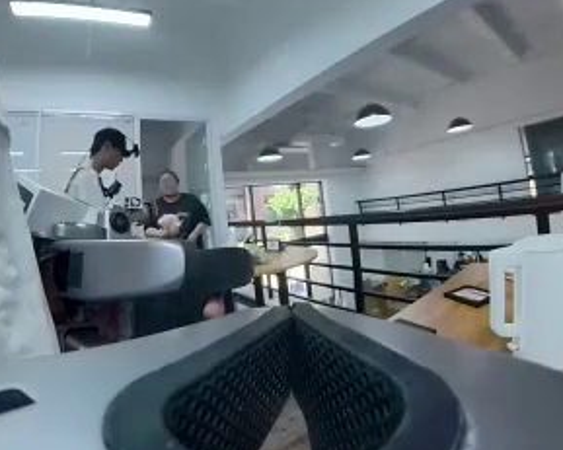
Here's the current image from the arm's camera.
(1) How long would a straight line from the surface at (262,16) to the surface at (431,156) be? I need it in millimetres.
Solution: The distance is about 5321 mm.
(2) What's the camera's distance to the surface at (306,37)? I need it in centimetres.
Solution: About 220.8 cm from the camera.
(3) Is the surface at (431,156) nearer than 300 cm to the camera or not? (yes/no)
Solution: No
